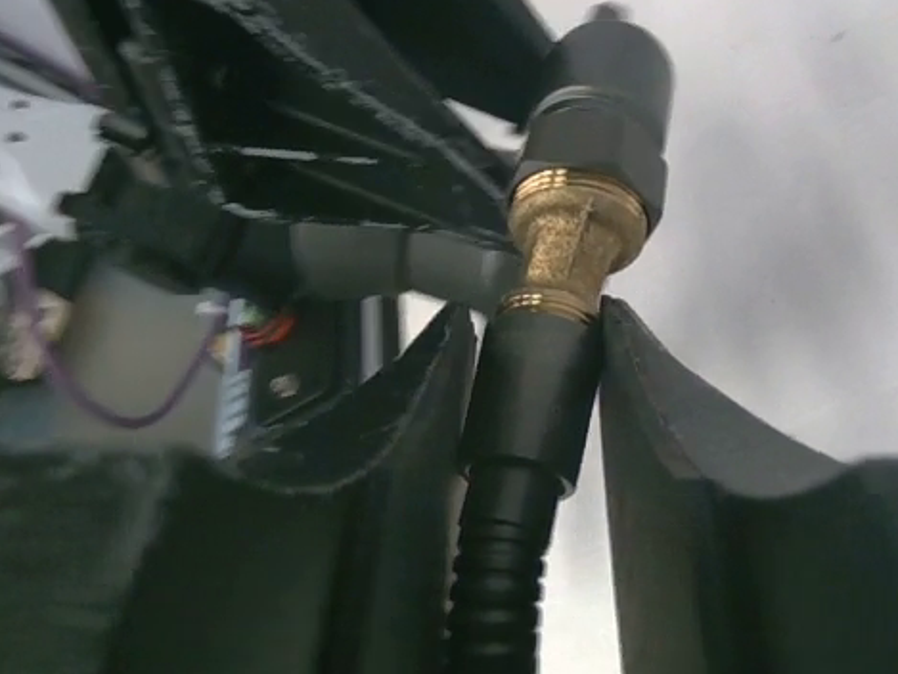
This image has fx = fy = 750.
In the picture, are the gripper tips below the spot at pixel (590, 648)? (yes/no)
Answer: no
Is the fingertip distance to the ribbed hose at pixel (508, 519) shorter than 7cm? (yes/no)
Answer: yes
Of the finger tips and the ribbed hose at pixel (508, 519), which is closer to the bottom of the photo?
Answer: the ribbed hose at pixel (508, 519)
